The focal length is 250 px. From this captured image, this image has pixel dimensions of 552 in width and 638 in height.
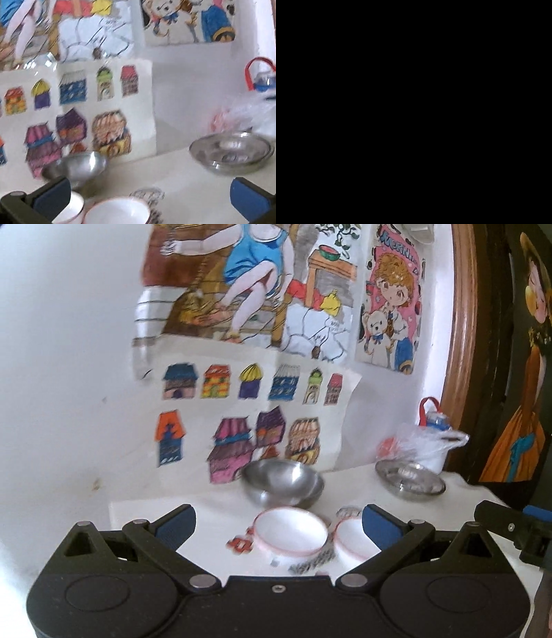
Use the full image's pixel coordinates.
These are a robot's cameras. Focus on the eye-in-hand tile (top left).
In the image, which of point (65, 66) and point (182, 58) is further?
point (182, 58)

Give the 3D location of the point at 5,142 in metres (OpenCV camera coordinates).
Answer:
(-0.260, 0.057, 0.437)

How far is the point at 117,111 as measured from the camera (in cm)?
51.4

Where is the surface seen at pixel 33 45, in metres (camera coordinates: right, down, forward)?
(-0.197, -0.125, 0.428)

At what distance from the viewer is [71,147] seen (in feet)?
1.59

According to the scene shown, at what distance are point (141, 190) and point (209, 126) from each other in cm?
26.4

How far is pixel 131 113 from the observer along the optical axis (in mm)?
525

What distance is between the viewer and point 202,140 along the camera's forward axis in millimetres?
519

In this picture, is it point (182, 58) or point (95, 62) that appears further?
point (182, 58)

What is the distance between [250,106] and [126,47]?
0.926ft

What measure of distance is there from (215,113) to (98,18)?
360 millimetres

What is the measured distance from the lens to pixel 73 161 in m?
0.45

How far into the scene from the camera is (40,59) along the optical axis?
43.9 cm

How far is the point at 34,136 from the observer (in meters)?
0.46

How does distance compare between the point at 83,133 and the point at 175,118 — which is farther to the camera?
the point at 175,118

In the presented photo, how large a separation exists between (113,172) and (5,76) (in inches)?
11.21

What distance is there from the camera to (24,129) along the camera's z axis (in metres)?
0.45
